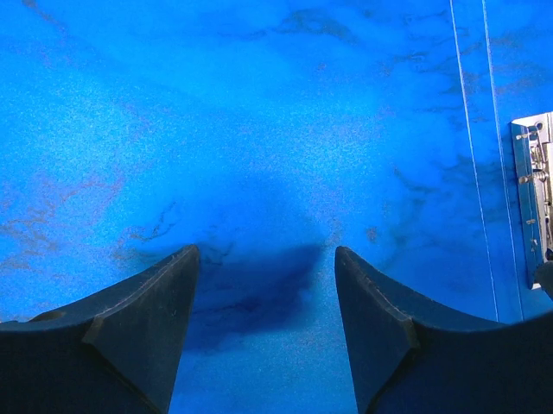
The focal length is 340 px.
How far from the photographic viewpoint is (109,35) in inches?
5.12

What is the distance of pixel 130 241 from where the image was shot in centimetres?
13.9

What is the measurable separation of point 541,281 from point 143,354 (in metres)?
0.196

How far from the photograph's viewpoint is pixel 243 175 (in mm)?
146

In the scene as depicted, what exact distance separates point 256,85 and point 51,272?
0.113m

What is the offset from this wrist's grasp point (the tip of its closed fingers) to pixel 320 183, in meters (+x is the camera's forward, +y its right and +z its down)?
(0.004, 0.026, -0.031)

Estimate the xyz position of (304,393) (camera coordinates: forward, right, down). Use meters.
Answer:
(0.161, 0.012, 0.088)

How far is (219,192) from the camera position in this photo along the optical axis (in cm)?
14.4

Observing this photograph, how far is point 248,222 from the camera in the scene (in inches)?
5.83

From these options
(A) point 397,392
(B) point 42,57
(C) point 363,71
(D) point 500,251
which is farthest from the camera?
(D) point 500,251

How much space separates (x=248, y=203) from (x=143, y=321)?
0.069 meters

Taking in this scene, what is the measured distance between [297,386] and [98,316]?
0.384 feet

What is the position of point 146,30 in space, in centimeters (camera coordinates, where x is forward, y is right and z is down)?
(13.2, -5.3, -7.1)

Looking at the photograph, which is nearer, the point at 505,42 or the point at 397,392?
the point at 397,392

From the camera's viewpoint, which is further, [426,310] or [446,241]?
[446,241]

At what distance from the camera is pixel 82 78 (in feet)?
0.425

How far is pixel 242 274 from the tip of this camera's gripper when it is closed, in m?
0.013

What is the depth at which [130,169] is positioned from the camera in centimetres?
13.6

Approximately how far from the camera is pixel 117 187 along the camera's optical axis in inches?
5.36

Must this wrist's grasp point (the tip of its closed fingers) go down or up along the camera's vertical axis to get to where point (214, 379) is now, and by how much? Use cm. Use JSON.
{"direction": "down", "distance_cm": 5.7}

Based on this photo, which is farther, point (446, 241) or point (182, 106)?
point (446, 241)

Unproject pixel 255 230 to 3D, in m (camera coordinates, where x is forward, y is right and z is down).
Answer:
(0.149, -0.011, 0.009)

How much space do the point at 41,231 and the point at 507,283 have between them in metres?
0.223

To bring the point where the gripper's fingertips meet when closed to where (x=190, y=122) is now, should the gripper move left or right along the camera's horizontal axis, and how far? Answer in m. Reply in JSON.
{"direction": "left", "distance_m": 0.030}

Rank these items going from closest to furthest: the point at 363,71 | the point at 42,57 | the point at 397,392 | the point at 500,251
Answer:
the point at 397,392 → the point at 42,57 → the point at 363,71 → the point at 500,251

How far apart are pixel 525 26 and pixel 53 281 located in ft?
0.810

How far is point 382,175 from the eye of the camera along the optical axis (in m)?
0.159
